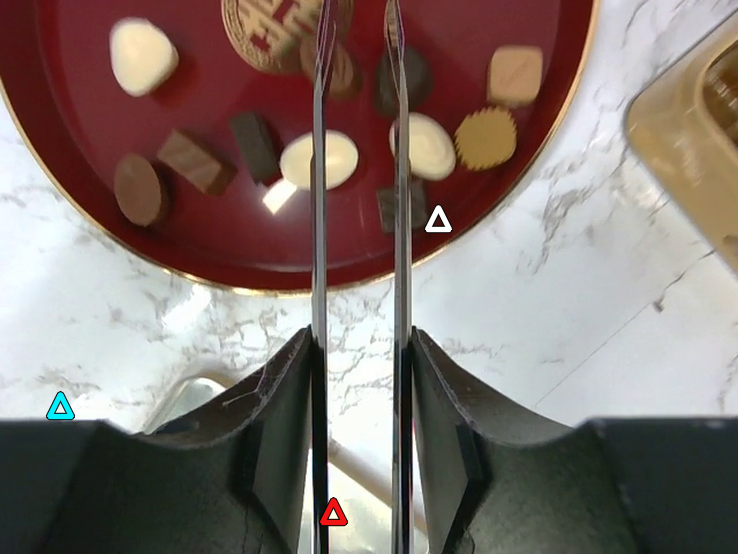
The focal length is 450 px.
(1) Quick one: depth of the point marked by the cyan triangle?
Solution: 276 mm
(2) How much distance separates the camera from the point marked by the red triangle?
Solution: 268 mm
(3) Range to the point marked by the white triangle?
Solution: 239 mm
